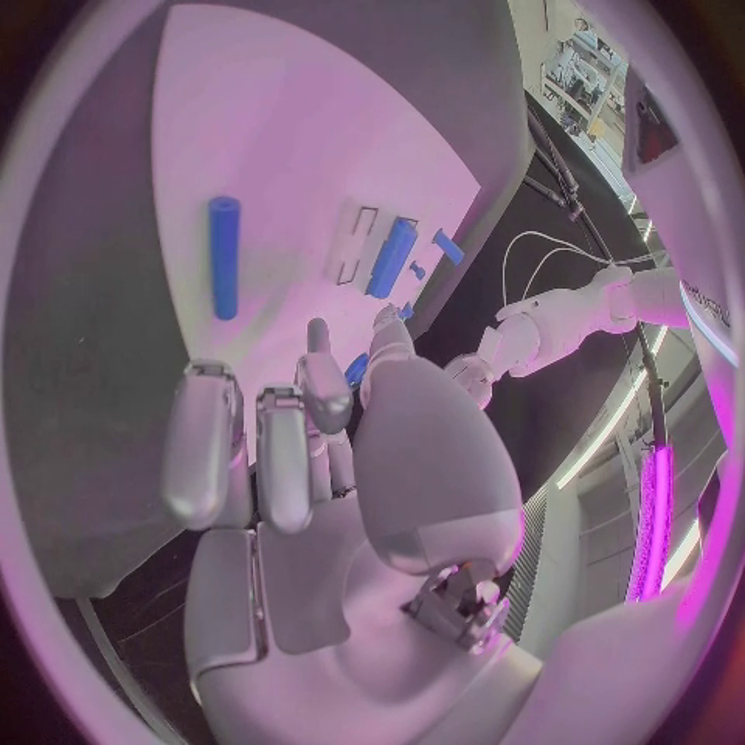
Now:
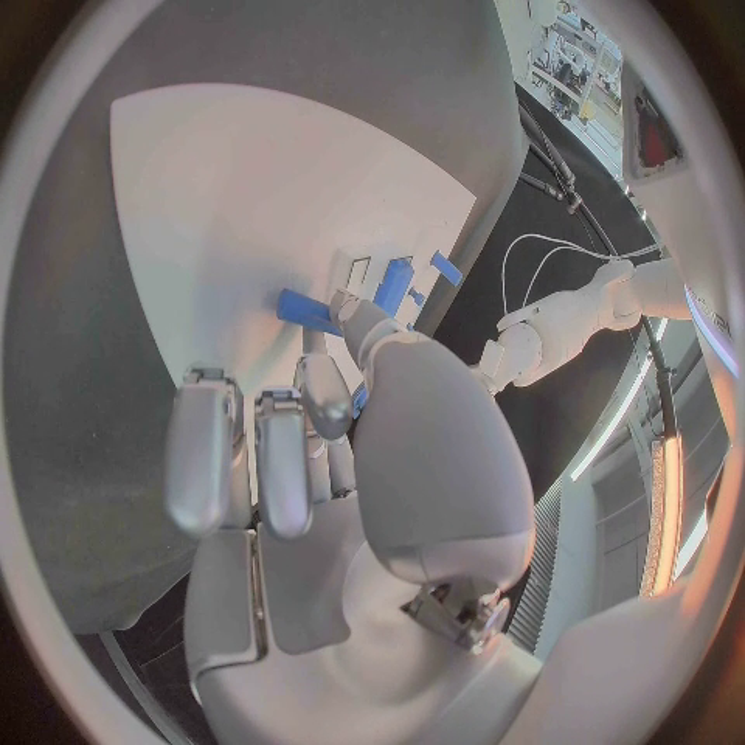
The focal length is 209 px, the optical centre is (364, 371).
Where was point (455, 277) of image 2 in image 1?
[459, 257]
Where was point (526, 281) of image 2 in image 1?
[527, 276]
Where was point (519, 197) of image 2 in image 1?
[522, 200]
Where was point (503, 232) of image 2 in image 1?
[506, 229]
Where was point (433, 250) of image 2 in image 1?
[437, 228]
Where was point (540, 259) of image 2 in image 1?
[541, 257]
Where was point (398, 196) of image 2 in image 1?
[407, 161]
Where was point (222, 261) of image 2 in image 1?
[243, 177]
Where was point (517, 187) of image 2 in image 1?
[521, 188]
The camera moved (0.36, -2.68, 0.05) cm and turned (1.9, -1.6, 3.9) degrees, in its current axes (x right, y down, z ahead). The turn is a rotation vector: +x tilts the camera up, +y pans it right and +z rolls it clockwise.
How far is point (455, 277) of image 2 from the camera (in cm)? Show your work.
Match in image 1: (459, 257)
Lens distortion: too large to triangulate
Estimated depth ≈ 24.3 cm
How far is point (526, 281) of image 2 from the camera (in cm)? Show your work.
Match in image 1: (527, 276)
Lens distortion: too large to triangulate
Estimated depth ≈ 54.9 cm
